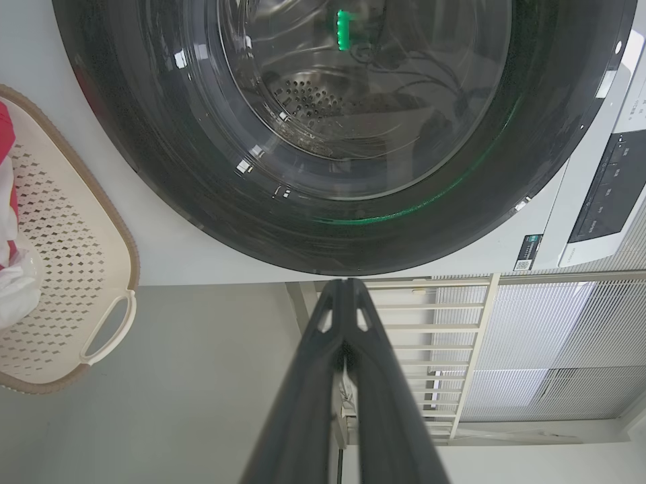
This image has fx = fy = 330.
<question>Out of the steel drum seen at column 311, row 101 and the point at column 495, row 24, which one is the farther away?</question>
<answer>The steel drum seen at column 311, row 101</answer>
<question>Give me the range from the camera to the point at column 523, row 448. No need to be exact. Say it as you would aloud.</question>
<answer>Two hundred twenty-nine centimetres</answer>
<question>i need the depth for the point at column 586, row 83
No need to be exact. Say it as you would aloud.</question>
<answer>Twenty-seven centimetres</answer>
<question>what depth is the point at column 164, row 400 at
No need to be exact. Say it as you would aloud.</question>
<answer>Seventy-five centimetres</answer>
